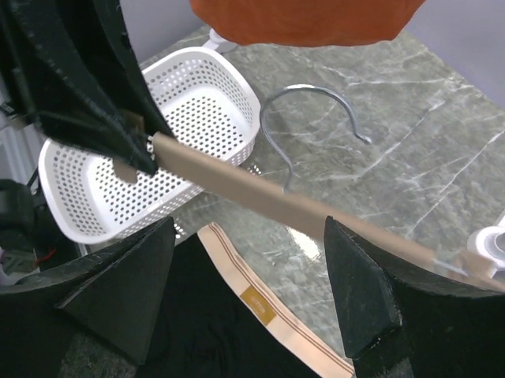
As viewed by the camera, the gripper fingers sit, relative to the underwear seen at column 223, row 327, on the right.
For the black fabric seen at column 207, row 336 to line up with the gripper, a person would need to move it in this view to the right.
